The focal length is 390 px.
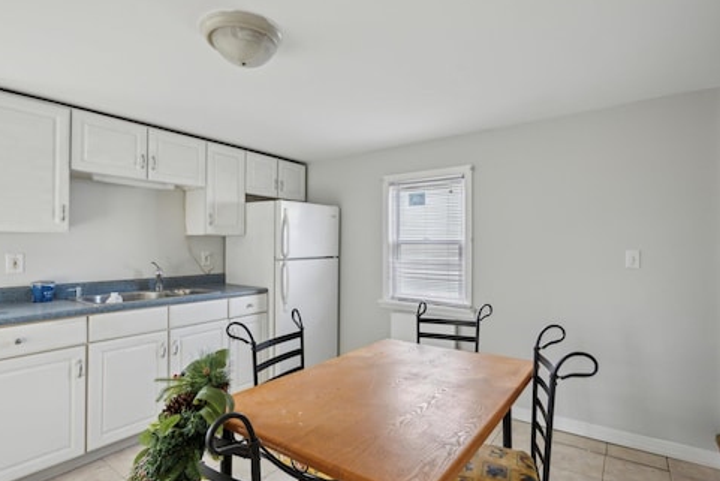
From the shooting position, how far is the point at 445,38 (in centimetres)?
181

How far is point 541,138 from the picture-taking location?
2.94 m

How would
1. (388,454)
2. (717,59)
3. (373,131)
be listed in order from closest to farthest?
(388,454)
(717,59)
(373,131)

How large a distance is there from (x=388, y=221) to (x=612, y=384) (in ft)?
7.04

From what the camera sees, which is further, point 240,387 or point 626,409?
point 240,387

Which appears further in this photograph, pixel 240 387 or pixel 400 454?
pixel 240 387

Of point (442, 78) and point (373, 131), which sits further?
point (373, 131)

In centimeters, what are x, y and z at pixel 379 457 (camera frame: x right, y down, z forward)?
(6, 60, 107)

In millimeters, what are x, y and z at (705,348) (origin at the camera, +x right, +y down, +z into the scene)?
(2096, 656, 2349)

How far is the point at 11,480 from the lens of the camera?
6.73ft

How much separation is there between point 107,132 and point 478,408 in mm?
2864

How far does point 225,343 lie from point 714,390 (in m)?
3.31

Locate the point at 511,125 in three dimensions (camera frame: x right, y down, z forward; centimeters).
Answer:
(117, -88, 305)

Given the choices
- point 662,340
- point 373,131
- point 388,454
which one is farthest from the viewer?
point 373,131

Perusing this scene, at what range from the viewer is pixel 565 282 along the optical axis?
2.82 metres

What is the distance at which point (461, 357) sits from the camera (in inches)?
80.2

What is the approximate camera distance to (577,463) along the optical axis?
93.7 inches

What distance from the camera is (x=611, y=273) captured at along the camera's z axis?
2.65m

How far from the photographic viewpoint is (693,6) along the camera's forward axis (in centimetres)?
159

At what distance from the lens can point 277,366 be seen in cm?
344

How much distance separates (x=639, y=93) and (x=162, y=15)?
2.68 metres

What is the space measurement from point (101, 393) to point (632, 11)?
338 centimetres

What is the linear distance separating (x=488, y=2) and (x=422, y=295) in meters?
2.45
